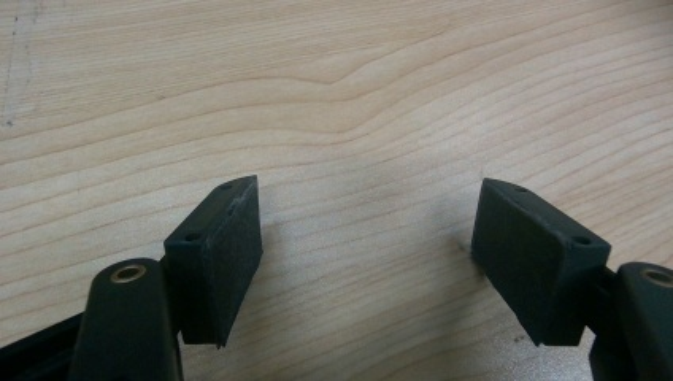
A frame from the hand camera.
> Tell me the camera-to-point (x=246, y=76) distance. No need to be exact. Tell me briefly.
The depth is 14 cm.
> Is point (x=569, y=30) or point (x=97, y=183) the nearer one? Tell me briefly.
Going with point (x=97, y=183).
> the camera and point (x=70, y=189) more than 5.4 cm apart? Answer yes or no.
Yes
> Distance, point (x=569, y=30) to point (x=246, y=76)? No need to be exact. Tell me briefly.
approx 15 cm
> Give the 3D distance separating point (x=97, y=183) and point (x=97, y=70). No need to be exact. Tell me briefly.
They're about 6 cm apart.
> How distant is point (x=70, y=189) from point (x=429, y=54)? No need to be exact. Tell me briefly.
It's about 15 cm.
